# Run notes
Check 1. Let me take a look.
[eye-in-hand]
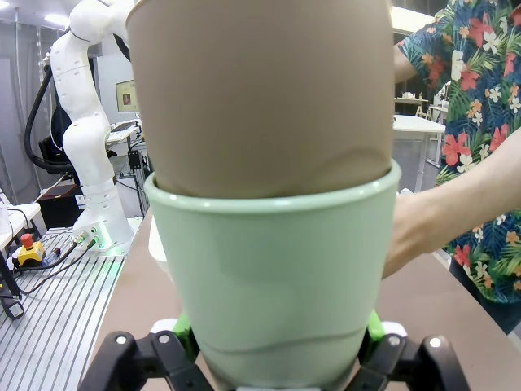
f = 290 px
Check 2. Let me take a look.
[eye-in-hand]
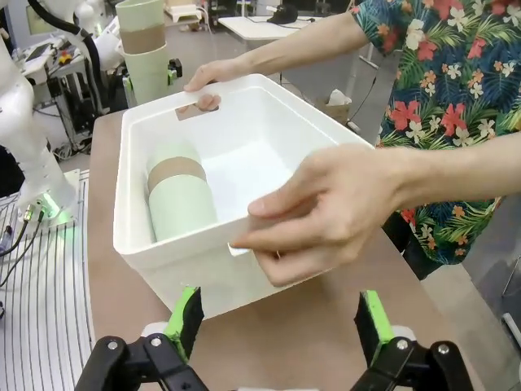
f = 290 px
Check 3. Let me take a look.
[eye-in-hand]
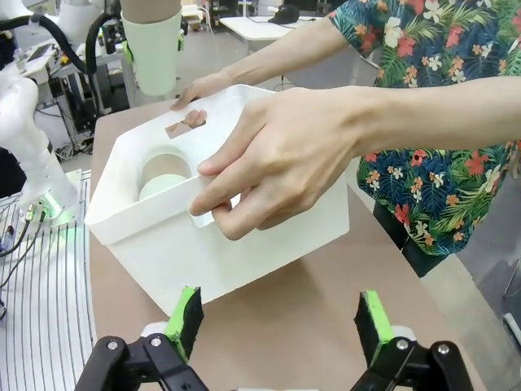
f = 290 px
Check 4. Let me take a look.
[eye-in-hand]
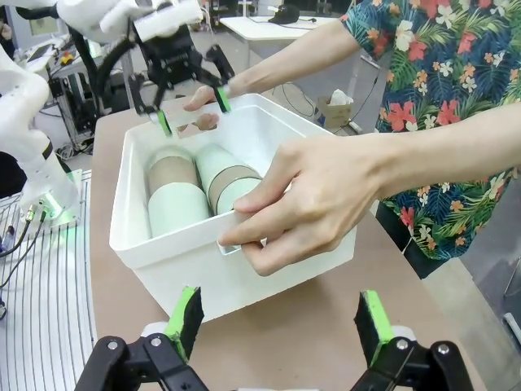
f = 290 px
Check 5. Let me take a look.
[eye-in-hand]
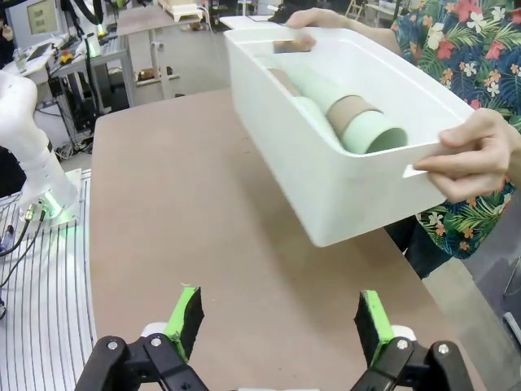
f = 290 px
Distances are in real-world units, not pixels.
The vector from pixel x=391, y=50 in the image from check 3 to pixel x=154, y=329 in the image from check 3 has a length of sixty centimetres.
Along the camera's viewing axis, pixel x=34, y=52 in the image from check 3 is one hundred ninety-one centimetres out.
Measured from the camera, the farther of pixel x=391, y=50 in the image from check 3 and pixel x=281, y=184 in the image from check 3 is pixel x=391, y=50 in the image from check 3.
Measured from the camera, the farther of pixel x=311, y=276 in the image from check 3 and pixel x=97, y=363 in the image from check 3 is pixel x=311, y=276 in the image from check 3.
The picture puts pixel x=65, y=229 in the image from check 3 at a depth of seventy-three centimetres.
